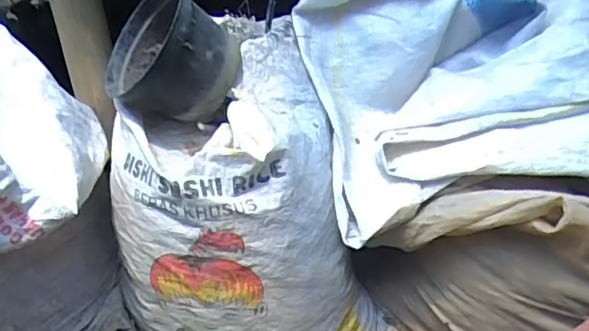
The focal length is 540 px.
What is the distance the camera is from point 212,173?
1.828 ft

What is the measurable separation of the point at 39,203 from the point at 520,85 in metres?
0.500

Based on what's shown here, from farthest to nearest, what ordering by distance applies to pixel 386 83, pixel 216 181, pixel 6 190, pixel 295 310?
1. pixel 386 83
2. pixel 295 310
3. pixel 216 181
4. pixel 6 190

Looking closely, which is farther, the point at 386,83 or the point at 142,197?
the point at 386,83

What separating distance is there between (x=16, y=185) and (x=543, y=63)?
543 millimetres

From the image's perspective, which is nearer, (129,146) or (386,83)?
(129,146)

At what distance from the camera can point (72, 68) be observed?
83.4 centimetres

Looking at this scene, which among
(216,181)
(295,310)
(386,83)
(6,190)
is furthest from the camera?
(386,83)

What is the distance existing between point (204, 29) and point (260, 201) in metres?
0.196

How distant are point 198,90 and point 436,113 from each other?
0.262 m

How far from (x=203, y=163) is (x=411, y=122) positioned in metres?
0.238

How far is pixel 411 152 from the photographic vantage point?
605 millimetres

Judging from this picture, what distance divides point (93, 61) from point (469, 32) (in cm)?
51.9

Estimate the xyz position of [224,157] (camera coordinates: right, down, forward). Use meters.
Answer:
(-0.072, -0.008, 0.548)

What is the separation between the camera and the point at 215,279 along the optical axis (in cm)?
58.0

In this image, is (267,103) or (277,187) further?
(267,103)

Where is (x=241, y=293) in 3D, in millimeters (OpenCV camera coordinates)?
(-58, 141, 590)

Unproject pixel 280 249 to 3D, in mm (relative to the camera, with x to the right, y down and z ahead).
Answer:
(-15, 91, 583)

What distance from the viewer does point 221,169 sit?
55.4 cm

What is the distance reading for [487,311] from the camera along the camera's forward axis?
2.013 ft

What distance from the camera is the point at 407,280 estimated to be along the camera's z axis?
0.679m

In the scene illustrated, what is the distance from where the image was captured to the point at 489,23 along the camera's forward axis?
670 millimetres

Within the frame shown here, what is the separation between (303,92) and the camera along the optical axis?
0.665 meters
